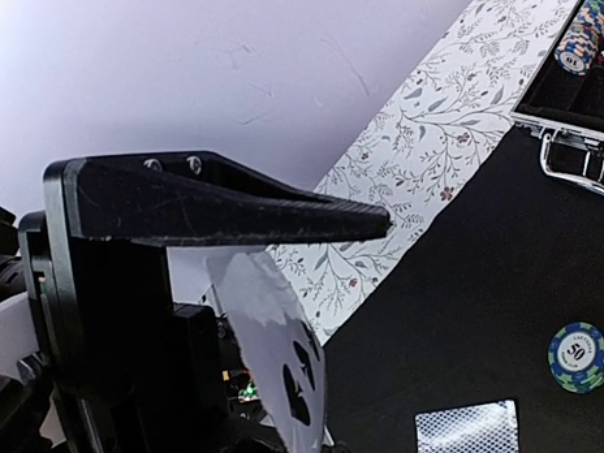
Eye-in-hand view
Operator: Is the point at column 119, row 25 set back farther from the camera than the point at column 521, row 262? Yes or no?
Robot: yes
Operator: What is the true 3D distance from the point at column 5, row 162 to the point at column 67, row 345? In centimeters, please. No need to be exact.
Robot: 60 centimetres
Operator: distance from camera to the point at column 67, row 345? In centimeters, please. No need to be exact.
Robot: 11 centimetres
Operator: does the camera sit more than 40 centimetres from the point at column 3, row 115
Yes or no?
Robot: yes
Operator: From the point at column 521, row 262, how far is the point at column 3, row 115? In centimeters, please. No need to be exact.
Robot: 68 centimetres
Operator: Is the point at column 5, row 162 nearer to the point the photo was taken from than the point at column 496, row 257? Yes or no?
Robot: no
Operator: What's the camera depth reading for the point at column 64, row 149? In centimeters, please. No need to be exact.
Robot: 59 centimetres
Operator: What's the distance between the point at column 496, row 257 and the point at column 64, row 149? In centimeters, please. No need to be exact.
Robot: 58 centimetres
